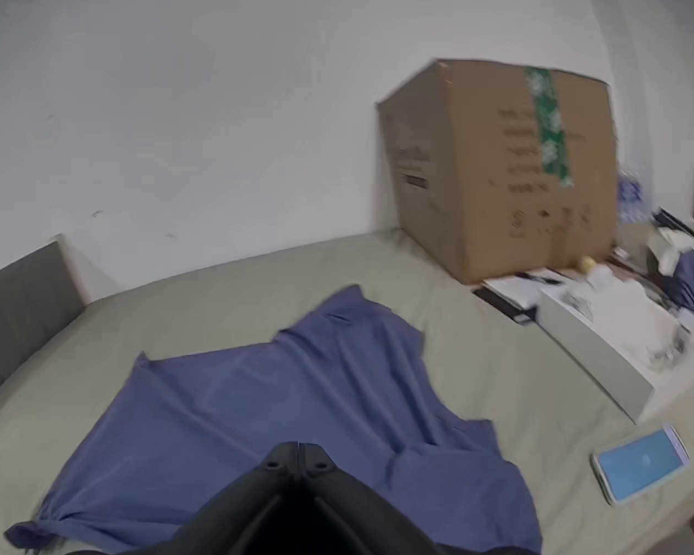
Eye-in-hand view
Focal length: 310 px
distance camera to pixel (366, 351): 0.500 meters.
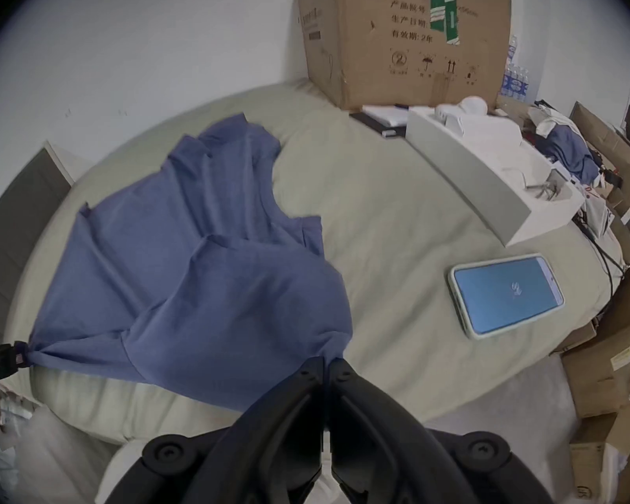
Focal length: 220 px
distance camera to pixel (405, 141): 0.364 meters.
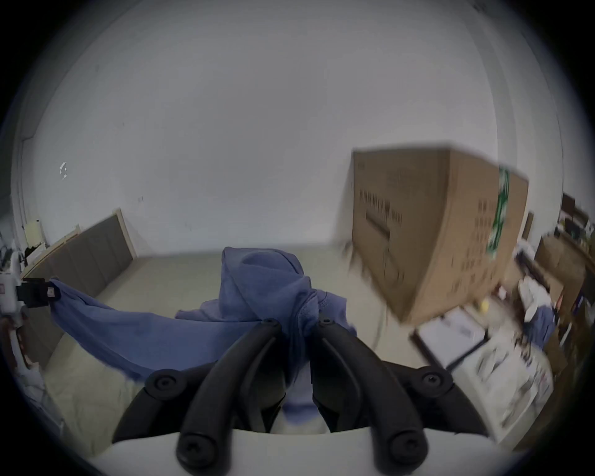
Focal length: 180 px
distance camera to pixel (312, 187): 0.849 meters.
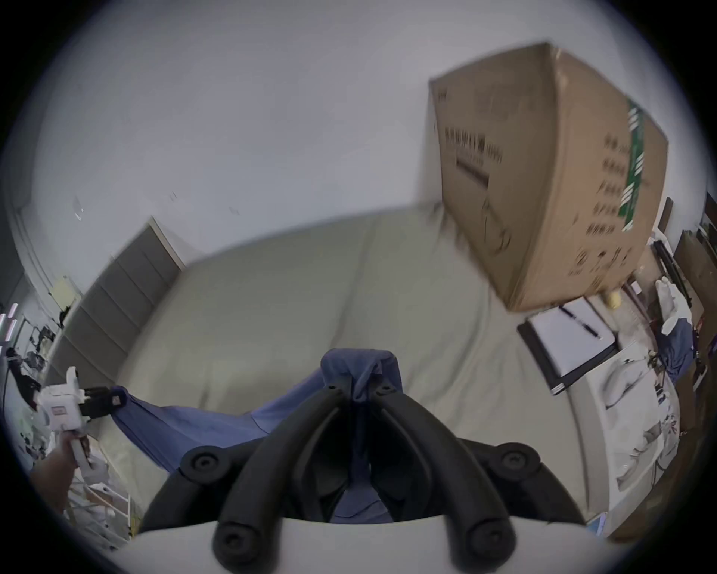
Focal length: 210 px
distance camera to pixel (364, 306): 0.492 meters.
